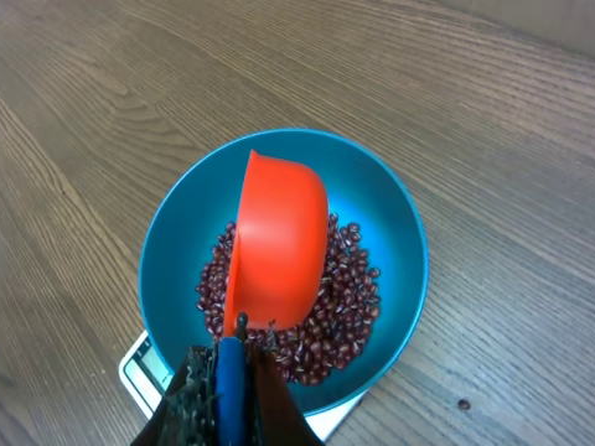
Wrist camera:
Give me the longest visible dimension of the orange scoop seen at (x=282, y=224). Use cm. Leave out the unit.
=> 5.5
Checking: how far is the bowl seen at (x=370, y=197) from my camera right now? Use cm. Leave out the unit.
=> 25.5
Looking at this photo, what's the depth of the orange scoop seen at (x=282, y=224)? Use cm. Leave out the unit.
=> 12.0
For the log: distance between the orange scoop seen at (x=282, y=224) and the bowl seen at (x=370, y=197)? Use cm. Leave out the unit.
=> 15.3
